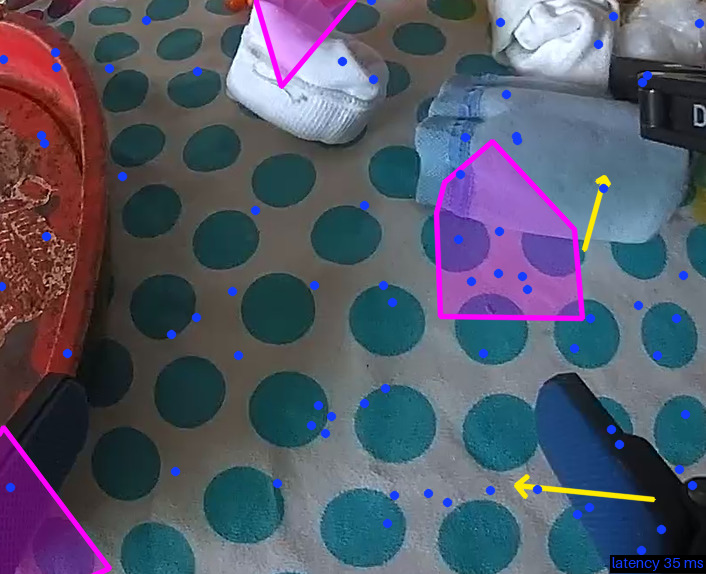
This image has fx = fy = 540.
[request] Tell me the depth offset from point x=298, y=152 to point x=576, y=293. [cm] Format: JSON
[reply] {"estimate_cm": -2.8}
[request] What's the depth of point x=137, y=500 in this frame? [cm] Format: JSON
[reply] {"estimate_cm": 15.4}
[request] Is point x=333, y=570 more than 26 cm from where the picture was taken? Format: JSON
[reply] {"estimate": false}
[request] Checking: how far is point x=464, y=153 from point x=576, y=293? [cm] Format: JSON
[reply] {"estimate_cm": 6.3}
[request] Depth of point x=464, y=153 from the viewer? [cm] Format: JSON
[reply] {"estimate_cm": 17.2}
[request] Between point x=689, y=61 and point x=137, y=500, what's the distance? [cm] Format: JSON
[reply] {"estimate_cm": 26.2}
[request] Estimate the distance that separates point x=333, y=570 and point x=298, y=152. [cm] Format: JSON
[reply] {"estimate_cm": 15.1}
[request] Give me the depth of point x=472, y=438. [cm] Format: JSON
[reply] {"estimate_cm": 16.1}
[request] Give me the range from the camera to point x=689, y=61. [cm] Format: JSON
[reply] {"estimate_cm": 17.6}
